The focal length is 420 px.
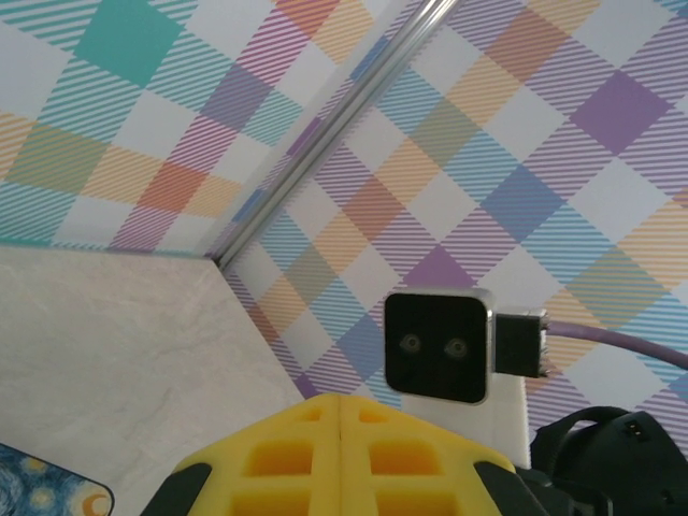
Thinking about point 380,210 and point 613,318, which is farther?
point 380,210

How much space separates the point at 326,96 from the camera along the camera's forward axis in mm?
735

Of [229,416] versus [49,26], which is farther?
[229,416]

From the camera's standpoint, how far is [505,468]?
0.062 metres

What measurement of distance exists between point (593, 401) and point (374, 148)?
1.731 feet

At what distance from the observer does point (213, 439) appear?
0.530 m

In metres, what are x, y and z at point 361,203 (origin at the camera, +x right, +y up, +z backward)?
(0.044, 0.102, -0.773)

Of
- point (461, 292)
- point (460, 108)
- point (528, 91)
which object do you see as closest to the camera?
point (461, 292)

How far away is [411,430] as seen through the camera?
2.86 inches

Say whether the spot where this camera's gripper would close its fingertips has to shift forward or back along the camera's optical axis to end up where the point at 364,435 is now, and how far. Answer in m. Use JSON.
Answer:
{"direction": "back", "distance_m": 0.021}

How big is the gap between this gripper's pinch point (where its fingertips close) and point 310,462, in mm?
23

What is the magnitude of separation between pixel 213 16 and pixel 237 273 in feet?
1.681

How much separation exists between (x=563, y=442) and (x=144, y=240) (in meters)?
0.682

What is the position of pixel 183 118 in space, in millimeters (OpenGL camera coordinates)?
(-215, 195, -584)

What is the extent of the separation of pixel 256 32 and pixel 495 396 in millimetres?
557

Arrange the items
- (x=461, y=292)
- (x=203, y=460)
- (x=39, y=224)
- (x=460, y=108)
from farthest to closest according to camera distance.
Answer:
(x=460, y=108) → (x=39, y=224) → (x=461, y=292) → (x=203, y=460)

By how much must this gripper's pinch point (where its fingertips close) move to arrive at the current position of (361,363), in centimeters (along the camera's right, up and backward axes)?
(4.2, -15.1, -66.1)

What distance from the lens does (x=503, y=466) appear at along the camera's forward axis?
62mm

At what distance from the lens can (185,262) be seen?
771mm

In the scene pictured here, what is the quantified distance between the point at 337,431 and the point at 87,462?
44.7 centimetres

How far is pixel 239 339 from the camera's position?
2.345ft

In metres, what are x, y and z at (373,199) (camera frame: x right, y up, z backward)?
(0.064, 0.108, -0.762)

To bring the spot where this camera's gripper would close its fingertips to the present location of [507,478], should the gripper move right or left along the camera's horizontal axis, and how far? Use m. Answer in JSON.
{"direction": "right", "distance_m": 0.023}

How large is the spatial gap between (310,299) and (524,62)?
0.539 meters

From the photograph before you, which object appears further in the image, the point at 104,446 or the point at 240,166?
the point at 240,166

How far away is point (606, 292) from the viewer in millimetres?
590

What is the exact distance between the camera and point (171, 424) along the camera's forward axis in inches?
19.84
